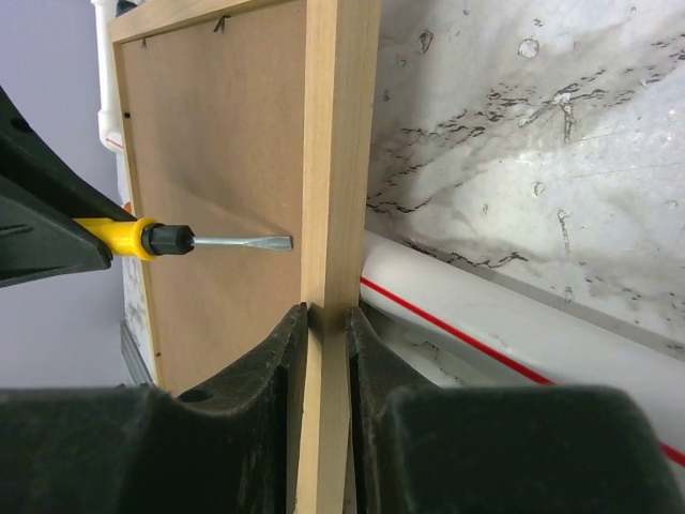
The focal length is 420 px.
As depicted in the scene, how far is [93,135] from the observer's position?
0.673 m

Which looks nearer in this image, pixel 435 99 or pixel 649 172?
pixel 649 172

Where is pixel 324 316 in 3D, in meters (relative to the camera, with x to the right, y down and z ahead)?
(-0.007, 0.019, 0.145)

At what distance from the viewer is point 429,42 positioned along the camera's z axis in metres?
0.145

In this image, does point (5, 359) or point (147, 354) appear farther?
point (5, 359)

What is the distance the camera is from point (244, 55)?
0.178m

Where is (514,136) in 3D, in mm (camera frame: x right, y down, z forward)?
(50, -37, 124)

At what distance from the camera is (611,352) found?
0.092 metres

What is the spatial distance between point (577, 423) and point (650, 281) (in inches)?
3.41

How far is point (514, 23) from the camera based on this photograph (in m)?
0.120

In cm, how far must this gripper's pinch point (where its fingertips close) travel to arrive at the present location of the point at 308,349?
1.7

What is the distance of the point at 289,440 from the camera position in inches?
3.83

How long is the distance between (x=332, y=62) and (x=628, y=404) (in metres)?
0.111

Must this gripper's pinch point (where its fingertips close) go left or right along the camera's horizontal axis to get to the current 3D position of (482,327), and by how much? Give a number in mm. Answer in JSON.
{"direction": "right", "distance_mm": 42}

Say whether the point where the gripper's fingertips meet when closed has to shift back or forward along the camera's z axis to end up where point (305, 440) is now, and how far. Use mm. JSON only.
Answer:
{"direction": "forward", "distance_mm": 23}

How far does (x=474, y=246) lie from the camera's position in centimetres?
13.9

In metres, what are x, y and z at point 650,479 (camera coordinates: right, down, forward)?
(0.022, 0.016, 0.030)

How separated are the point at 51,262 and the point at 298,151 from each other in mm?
126

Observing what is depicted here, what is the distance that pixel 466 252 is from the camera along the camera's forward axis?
0.466ft

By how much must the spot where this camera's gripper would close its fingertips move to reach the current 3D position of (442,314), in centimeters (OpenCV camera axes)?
(3.3, -0.4, -3.0)

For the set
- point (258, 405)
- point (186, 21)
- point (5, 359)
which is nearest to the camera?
point (258, 405)

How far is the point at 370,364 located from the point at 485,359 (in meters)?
0.036

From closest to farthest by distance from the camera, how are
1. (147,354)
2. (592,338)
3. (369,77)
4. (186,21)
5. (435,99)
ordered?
(592,338) < (369,77) < (435,99) < (186,21) < (147,354)

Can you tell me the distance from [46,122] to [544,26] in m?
0.746

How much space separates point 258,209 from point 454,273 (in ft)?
0.332

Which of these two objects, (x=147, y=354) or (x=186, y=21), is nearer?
(x=186, y=21)

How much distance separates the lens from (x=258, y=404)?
6.9cm
